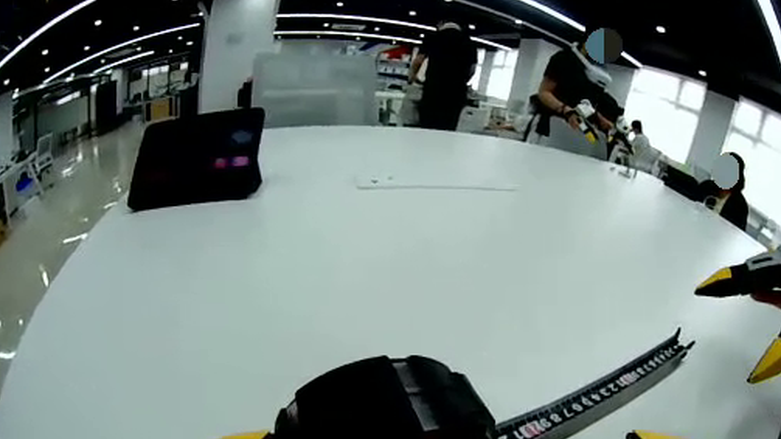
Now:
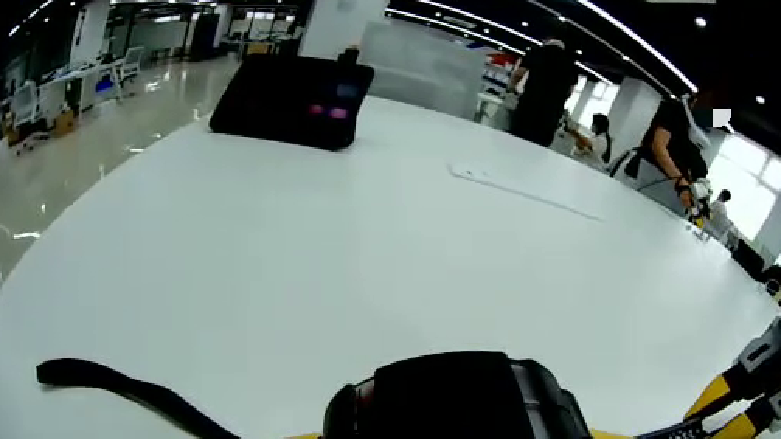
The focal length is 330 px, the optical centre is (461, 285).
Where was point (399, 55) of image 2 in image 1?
[295, 75]
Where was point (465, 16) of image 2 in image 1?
[352, 20]
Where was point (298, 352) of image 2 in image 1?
[254, 398]
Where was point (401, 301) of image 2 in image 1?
[331, 326]
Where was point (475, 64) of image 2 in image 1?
[370, 65]
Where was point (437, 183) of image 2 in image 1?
[346, 201]
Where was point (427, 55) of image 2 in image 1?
[322, 67]
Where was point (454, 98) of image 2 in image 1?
[354, 105]
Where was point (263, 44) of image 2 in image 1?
[163, 99]
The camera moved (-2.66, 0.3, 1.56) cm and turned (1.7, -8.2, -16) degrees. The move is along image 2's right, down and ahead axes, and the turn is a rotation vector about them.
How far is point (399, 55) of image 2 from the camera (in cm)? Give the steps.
Match in image 1: (295, 75)
Lens distortion: too large to triangulate
Estimated depth ≈ 88.9 cm
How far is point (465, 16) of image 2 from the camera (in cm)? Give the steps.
Match in image 1: (352, 20)
Lens distortion: too large to triangulate
Estimated depth ≈ 466.6 cm
